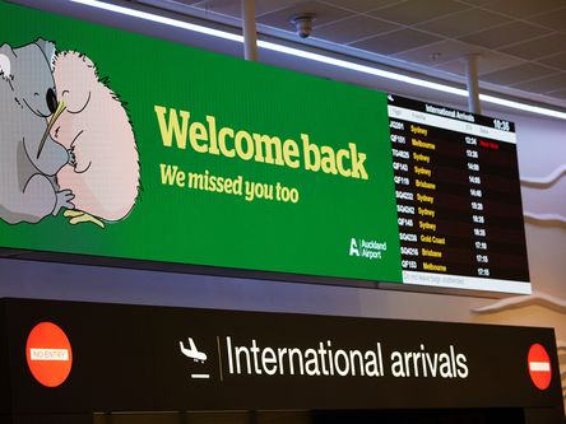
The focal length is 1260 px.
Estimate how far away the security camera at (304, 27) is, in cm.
694.9
